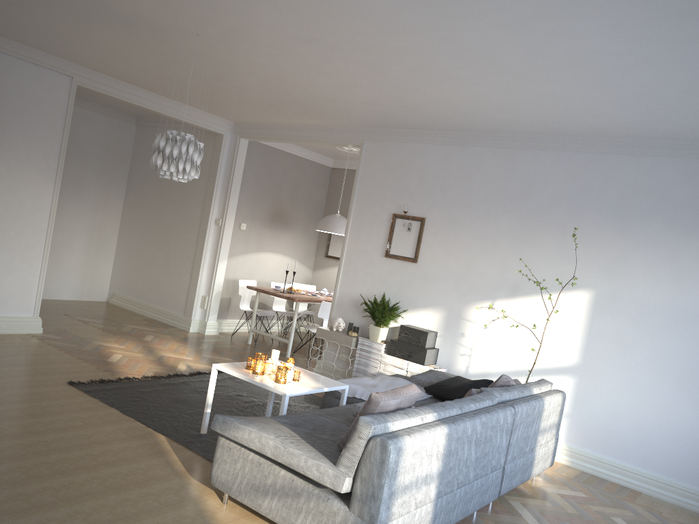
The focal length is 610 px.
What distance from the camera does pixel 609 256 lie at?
200 inches

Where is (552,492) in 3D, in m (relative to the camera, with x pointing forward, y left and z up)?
(4.39, -1.47, -1.61)

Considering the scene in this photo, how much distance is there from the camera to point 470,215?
5867mm

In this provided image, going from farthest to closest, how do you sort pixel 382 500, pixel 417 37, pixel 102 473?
1. pixel 417 37
2. pixel 102 473
3. pixel 382 500

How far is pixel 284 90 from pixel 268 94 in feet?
1.15

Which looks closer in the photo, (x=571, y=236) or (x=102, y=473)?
(x=102, y=473)

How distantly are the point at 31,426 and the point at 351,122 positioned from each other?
4183 mm

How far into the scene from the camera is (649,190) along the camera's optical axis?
4.95 m

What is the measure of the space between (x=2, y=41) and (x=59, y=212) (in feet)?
10.4

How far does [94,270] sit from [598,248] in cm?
695

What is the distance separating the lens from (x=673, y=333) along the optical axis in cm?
477

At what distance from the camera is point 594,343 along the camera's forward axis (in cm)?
511

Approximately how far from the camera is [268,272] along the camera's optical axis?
8937mm

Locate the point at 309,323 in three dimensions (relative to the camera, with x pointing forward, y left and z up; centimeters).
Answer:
(967, 64, -83)

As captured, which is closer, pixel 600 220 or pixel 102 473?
pixel 102 473

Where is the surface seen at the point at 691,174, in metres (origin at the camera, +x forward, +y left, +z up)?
(4.78, -2.70, 0.77)

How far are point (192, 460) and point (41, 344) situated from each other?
295 centimetres

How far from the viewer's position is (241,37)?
13.9 feet

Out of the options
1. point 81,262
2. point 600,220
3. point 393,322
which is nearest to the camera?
point 600,220

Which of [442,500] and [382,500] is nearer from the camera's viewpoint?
[382,500]

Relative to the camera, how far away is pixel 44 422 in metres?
3.94

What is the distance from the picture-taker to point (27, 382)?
184 inches

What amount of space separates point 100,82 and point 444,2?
4.59 m
